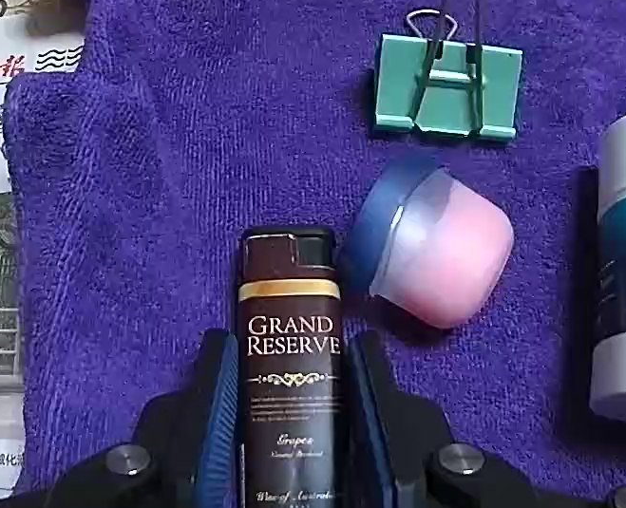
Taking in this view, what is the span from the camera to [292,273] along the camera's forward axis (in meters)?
0.130

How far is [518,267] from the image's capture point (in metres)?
0.147

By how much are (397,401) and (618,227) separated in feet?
0.235

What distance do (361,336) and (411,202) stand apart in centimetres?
3.3

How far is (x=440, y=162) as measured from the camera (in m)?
0.158

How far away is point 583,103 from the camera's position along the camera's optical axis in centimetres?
17.1

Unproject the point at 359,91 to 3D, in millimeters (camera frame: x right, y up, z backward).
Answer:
(14, 47, -167)

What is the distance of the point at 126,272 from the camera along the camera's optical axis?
120 mm

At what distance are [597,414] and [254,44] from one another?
0.467 feet

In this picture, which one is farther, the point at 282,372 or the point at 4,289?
the point at 4,289

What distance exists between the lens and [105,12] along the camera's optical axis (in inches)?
5.35

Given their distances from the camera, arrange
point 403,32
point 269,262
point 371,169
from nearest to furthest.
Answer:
point 269,262 < point 371,169 < point 403,32

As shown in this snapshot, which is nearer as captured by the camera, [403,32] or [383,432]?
[383,432]

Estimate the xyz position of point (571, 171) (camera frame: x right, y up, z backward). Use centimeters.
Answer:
(7.6, 2.3, -15.9)

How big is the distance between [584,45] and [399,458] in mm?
166

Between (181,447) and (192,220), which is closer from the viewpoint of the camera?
(181,447)

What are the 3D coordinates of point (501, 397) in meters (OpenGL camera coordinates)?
(0.045, -0.035, -0.133)

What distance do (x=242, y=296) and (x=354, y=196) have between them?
4.3 cm

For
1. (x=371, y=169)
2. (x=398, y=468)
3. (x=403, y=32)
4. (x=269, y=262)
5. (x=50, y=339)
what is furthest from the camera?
(x=403, y=32)

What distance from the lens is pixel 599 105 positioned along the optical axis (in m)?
0.171

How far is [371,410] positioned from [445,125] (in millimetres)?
91

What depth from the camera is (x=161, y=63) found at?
15.1 centimetres

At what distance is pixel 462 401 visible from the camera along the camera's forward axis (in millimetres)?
132
